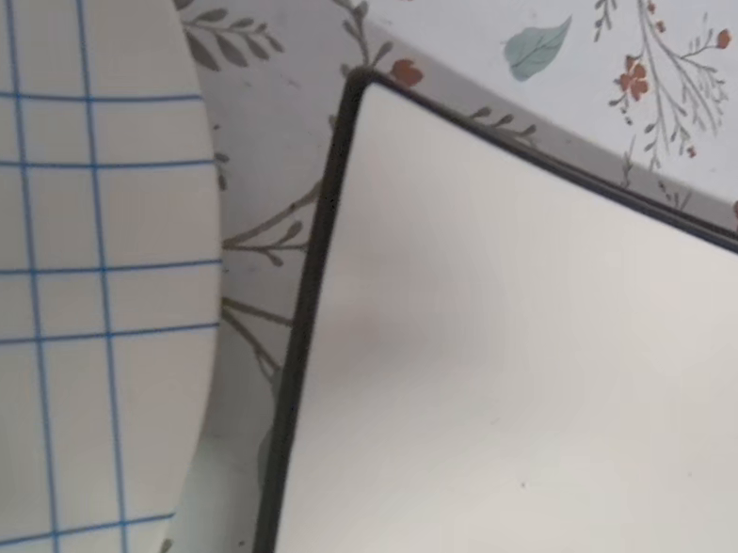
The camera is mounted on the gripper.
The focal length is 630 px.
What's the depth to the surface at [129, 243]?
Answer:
around 13.7 centimetres
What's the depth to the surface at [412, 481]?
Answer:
around 15.2 centimetres
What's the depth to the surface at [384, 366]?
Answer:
around 15.3 centimetres
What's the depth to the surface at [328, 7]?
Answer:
around 17.1 centimetres
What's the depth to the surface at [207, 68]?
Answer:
around 15.6 centimetres
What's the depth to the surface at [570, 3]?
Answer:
around 20.7 centimetres
